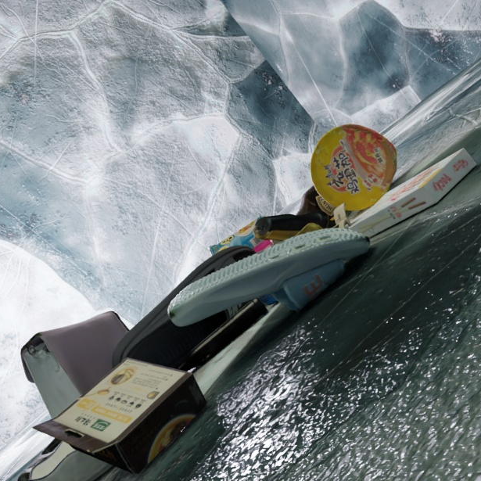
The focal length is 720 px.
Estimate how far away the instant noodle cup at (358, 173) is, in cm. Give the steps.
Edges: (310, 167), (397, 167)
Physical span ≈ 14.4 cm
Span in the image = 397 - 310 = 87 px
Distance from the camera = focal length · physical span / span in the image = 720 · 14.4 / 87 = 119.2 cm
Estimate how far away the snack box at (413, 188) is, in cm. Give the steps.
Edges: (354, 230), (474, 160)
Physical span ≈ 16.6 cm
Span in the image = √((474 - 354)² + (230 - 160)²) = 139 px
Distance from the camera = focal length · physical span / span in the image = 720 · 16.6 / 139 = 86.0 cm
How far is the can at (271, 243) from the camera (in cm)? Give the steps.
Edges: (311, 222), (262, 300)
Physical span ≈ 12.4 cm
Span in the image = √((311 - 262)² + (300 - 222)²) = 92 px
Distance from the camera = focal length · physical span / span in the image = 720 · 12.4 / 92 = 97.0 cm
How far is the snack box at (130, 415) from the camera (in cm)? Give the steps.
Edges: (34, 428), (205, 400)
Physical span ≈ 16.9 cm
Span in the image = √((205 - 34)² + (428 - 400)²) = 173 px
Distance from the camera = focal length · physical span / span in the image = 720 · 16.9 / 173 = 70.3 cm
